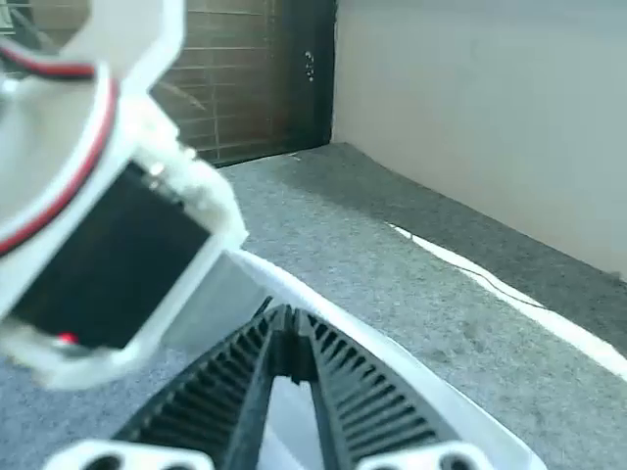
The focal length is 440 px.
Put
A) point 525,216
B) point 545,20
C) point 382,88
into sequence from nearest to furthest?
point 545,20 → point 525,216 → point 382,88

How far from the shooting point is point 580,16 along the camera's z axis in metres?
0.44

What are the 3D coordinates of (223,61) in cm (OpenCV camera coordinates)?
(-15.7, -27.2, 69.0)

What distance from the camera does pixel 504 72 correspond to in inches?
20.63

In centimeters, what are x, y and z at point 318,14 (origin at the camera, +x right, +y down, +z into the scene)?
(-1.0, -35.6, 71.2)

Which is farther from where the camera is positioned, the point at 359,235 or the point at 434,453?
the point at 359,235

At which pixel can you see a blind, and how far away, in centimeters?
(236, 79), 71.5 centimeters

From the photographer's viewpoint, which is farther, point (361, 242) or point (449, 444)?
point (361, 242)

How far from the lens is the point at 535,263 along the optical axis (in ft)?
1.57

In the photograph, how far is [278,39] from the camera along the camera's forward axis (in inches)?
28.06

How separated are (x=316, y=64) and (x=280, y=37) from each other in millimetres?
77

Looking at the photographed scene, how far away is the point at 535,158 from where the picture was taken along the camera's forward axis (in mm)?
526

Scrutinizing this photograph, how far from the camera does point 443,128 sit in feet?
2.03

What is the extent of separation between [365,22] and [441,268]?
0.42m

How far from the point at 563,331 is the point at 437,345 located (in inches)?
4.64

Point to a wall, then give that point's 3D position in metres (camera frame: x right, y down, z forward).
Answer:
(470, 117), at (0.191, -0.154, 0.580)

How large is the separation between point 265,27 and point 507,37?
368mm

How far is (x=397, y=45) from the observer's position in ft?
2.11

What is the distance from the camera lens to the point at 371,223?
1.763ft
